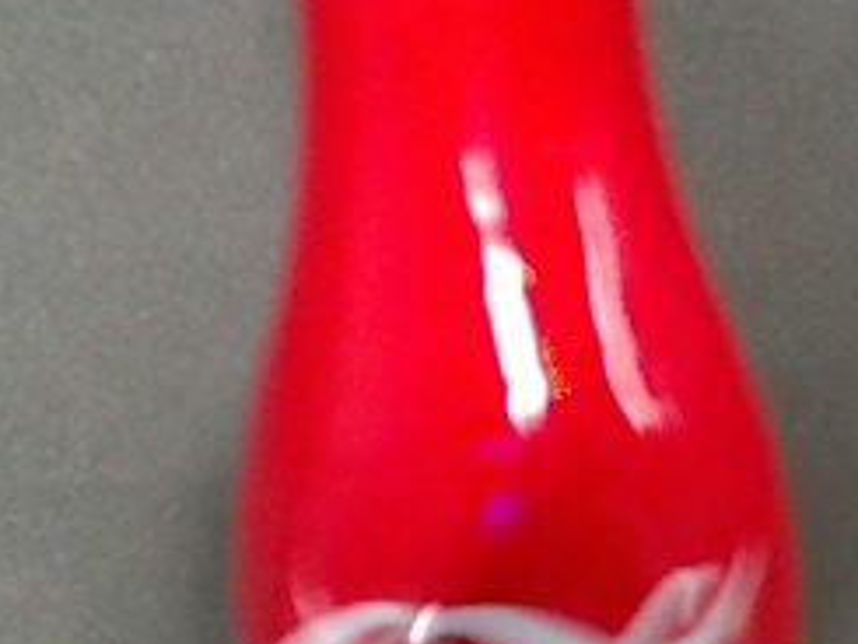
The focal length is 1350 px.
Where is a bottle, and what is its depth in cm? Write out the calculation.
Position in the image: (516, 586)
Endpoints: (249, 428), (760, 415)
Span in the image = √((760 - 249)² + (428 - 415)²) = 511 px
Physical span ≈ 4.4 cm
Depth = focal length × physical span / span in the image = 1350 × 4.4 / 511 = 11.6 cm
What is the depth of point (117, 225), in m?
0.130
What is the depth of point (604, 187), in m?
0.109
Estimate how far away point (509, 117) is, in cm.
10.6
